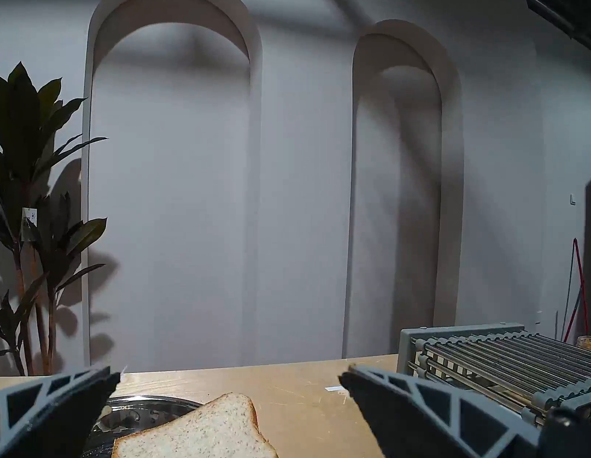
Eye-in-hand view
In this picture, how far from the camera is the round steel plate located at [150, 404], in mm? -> roughly 309 mm
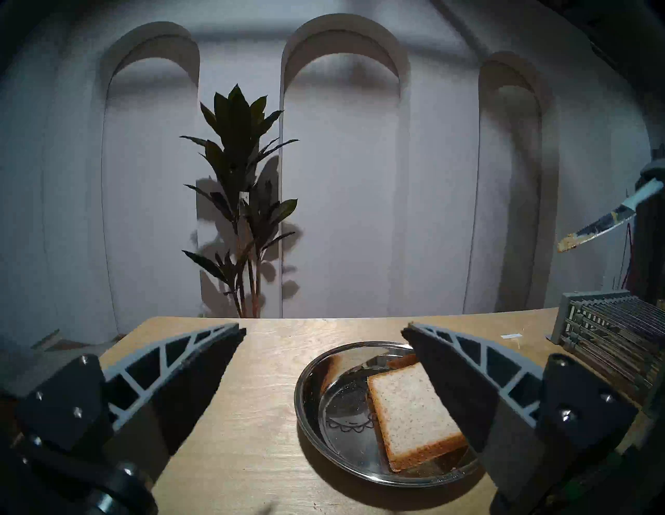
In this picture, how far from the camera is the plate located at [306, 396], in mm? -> roughly 235 mm
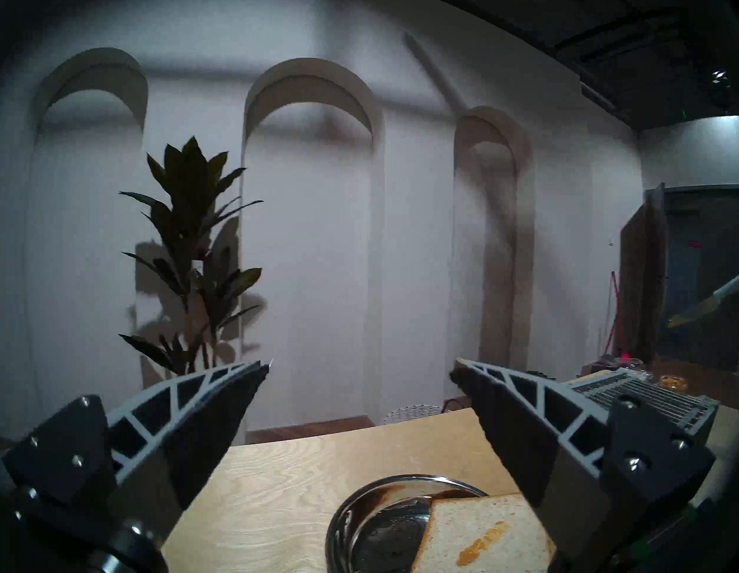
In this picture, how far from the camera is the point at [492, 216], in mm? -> roughly 2228 mm
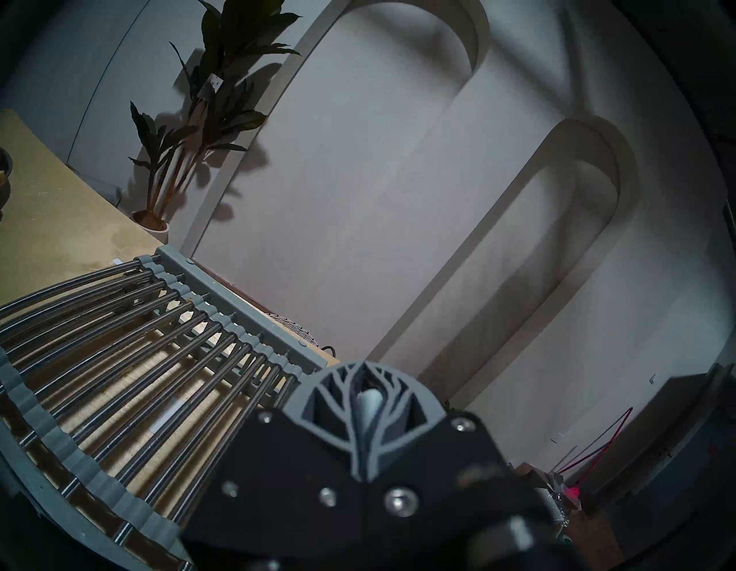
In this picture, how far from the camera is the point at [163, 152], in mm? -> roughly 1266 mm
